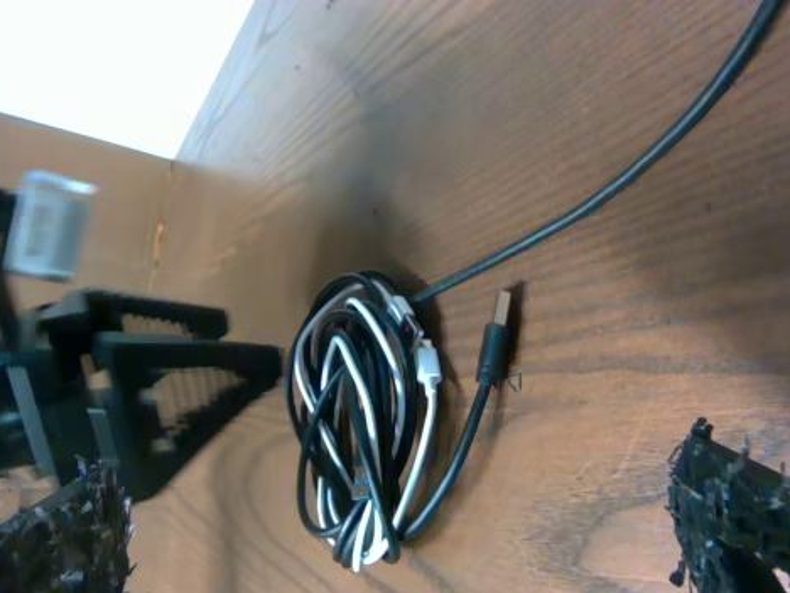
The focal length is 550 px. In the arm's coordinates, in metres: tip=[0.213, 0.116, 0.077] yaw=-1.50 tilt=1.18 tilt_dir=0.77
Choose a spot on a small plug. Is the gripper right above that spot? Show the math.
Small plug: at (493, 347)
Going straight down, the gripper lands at: (683, 504)
Gap right in the image ≈ -0.056 m
Gap up in the image ≈ 0.054 m
Image right, in the arm's axes = (cos(yaw), sin(yaw)) = (cos(-1.50), sin(-1.50)) = (0.071, -0.997)
Image up, in the arm's axes = (-sin(yaw), cos(yaw)) = (0.997, 0.071)
Move = gap right * image right + gap up * image up = -0.056 * (0.071, -0.997) + 0.054 * (0.997, 0.071) = (0.050, 0.060) m
Target = tip + move = (0.213, 0.116) + (0.050, 0.060) = (0.263, 0.176) m
Length of the move = sqrt(0.050^2 + 0.060^2) = 0.078 m
Lined up (within 0.02 m)? 0.078 >= 0.02, so no
